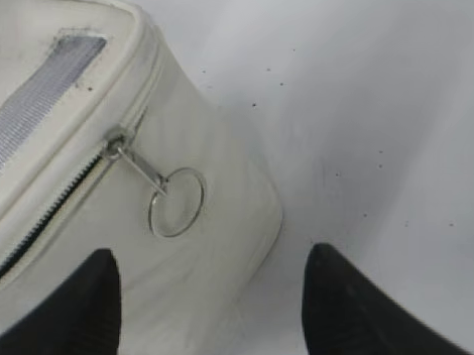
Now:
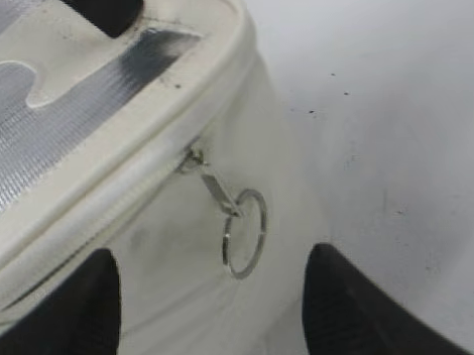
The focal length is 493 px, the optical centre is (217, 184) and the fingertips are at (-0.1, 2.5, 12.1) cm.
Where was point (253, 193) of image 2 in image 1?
[190, 171]
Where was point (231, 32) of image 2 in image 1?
[130, 35]
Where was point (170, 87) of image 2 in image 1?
[84, 90]
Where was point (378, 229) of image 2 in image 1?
[320, 191]
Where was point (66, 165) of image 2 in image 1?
[12, 169]
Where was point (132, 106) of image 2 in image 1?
[55, 111]
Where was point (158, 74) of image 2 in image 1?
[74, 80]
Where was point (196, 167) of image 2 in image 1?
[121, 154]
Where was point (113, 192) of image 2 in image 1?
[49, 183]
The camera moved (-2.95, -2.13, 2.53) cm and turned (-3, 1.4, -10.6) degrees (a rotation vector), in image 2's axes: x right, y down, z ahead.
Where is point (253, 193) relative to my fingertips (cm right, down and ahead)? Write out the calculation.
Same point in image 1: (190, 171)
Lens distortion: small
Corrected for the turn = (190, 171) rotated by (3, -1.4, 10.6) degrees = (183, 139)
Disparity in x = 183 - 253 = -70 px
Pixels from centre = 183 - 217 = -34 px
Depth = (focal length * move right - pixels from centre * move ahead) / disparity = (493 * (-2.95) - (-34) * 2.53) / (-70) = (-1454.35 - (-86.02)) / (-70) = -1368.33 / (-70) = 19.5 cm
Right of the camera = (x - centre x) * depth / focal length = (253 - 217) * 19.5 / 493 = 1.4 cm
Down from the camera = (y - centre y) * depth / focal length = (193 - 184) * 19.5 / 493 = 0.4 cm
Offset = (right, down, depth) - fingertips = (1.4, 0.4, 19.5) - (-0.1, 2.5, 12.1) = (1.5, -2.1, 7.4) cm
Would closing now pinch that exact spot? no
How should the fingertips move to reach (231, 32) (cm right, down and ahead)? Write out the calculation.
Same point in image 1: (130, 35)
Lens distortion: small
Corrected for the turn = (130, 35) rotated by (3, -1.4, 10.6) degrees = (148, -9)
Disparity in x = 148 - 231 = -83 px
Pixels from centre = 148 - 217 = -69 px
Depth = (focal length * move right - pixels from centre * move ahead) / disparity = (493 * (-2.95) - (-69) * 2.53) / (-83) = (-1454.35 - (-174.57)) / (-83) = -1279.78 / (-83) = 15.4 cm
Right of the camera = (x - centre x) * depth / focal length = (231 - 217) * 15.4 / 493 = 0.4 cm
Down from the camera = (y - centre y) * depth / focal length = (32 - 184) * 15.4 / 493 = -4.7 cm
Offset = (right, down, depth) - fingertips = (0.4, -4.7, 15.4) - (-0.1, 2.5, 12.1) = (0.5, -7.2, 3.3) cm
Would closing now pinch that exact spot? no
